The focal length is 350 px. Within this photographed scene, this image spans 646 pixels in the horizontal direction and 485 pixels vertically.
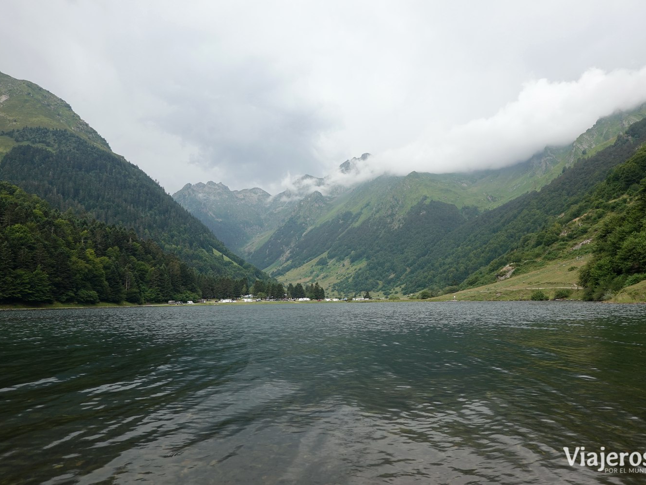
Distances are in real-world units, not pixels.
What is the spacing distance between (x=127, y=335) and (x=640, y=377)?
66330 mm

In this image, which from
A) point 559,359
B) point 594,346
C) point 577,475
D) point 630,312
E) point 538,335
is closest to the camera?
point 577,475

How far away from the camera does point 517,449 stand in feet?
44.9

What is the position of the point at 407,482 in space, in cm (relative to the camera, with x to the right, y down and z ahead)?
(287, 817, 1170)

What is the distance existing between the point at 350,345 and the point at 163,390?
2613 cm

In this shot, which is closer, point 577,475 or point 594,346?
point 577,475

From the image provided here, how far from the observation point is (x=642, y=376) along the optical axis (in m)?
23.3

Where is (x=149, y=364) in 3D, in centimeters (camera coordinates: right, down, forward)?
(-1711, 1216, 3525)

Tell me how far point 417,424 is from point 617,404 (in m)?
11.2

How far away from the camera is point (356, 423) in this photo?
58.2 ft

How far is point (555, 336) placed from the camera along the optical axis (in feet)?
145

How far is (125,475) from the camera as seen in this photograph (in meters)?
12.9

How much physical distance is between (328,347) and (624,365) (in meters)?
29.4

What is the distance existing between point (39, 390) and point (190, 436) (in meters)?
16.4

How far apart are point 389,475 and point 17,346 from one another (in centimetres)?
5491

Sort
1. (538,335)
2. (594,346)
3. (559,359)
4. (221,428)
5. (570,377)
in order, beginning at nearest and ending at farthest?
(221,428) < (570,377) < (559,359) < (594,346) < (538,335)

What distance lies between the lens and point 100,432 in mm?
17284

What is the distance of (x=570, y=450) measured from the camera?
13.4m

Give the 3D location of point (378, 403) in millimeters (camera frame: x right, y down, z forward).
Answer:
(3420, 9834, 21074)

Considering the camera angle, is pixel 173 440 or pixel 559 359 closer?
pixel 173 440

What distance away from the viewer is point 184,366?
112 ft

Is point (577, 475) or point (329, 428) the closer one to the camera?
point (577, 475)

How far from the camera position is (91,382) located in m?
27.9
